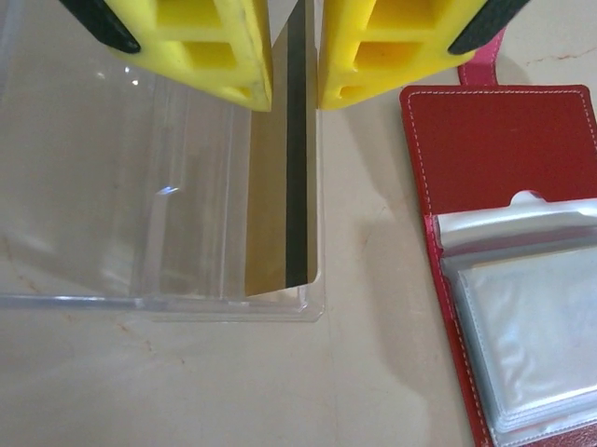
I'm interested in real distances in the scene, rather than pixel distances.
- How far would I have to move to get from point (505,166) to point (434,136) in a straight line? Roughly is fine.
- 0.04 m.
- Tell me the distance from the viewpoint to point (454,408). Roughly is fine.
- 0.14 m.
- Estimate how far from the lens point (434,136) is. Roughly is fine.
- 0.16 m.
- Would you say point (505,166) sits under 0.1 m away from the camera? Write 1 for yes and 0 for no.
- 0
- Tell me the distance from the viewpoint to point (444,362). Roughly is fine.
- 0.14 m.
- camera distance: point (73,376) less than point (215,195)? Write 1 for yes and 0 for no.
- 1
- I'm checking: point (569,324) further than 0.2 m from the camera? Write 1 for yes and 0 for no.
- 0
